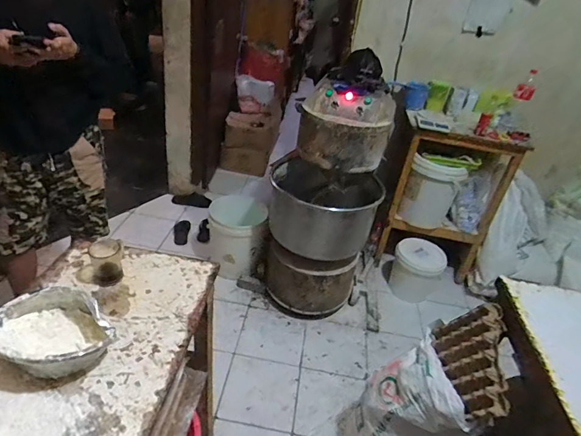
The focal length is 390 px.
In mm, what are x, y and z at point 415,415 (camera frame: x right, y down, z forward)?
(351, 557, 1108)

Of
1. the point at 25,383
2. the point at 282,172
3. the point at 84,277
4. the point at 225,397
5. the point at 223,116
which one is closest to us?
the point at 25,383

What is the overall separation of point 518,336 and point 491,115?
1229 mm

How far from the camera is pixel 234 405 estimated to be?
60.67 inches

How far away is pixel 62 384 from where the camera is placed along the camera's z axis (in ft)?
2.35

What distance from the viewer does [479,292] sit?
86.31 inches

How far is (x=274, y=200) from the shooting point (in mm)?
1796

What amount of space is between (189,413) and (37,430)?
42.0 centimetres

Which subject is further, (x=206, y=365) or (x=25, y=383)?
(x=206, y=365)

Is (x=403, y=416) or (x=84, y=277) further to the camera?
(x=403, y=416)

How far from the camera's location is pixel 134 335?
0.83 metres

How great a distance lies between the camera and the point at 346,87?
5.360 ft

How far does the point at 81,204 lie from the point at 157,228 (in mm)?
990

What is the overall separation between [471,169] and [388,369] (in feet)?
3.73

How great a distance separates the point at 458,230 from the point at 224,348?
1.37 meters

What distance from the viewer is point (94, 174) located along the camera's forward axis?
139.3 cm

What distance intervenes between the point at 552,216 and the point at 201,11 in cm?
218.5

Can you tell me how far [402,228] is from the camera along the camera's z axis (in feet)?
7.21

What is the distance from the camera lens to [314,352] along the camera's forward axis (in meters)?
1.77

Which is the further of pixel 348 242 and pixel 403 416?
pixel 348 242

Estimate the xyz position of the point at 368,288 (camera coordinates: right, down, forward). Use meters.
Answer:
(0.418, 0.382, 2.118)

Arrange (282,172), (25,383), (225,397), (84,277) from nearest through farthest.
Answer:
(25,383) < (84,277) < (225,397) < (282,172)

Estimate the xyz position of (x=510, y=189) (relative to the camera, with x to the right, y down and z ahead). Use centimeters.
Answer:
(116.6, -15.0, 208.8)
